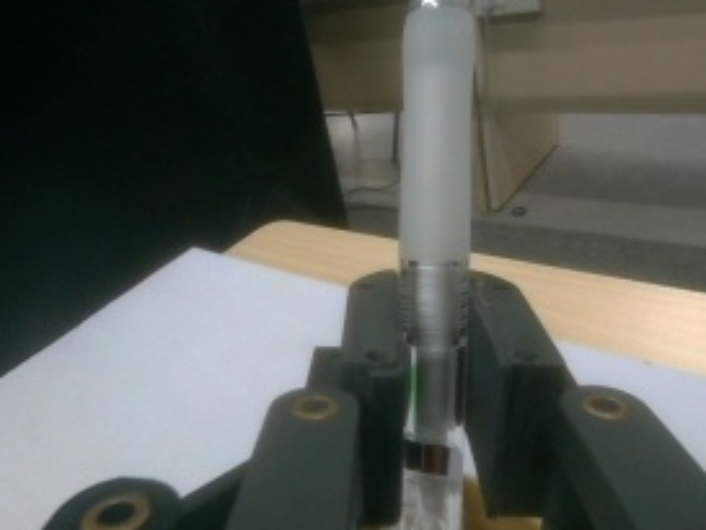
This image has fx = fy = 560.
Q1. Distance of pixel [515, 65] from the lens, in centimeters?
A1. 154.1 cm

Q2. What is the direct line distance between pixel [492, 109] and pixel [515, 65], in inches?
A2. 5.8 in

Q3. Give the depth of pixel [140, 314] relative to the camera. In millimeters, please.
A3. 451 mm

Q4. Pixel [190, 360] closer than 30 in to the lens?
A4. yes

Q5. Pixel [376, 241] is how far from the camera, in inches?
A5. 19.9 in

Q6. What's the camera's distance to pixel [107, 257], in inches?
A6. 36.1 in

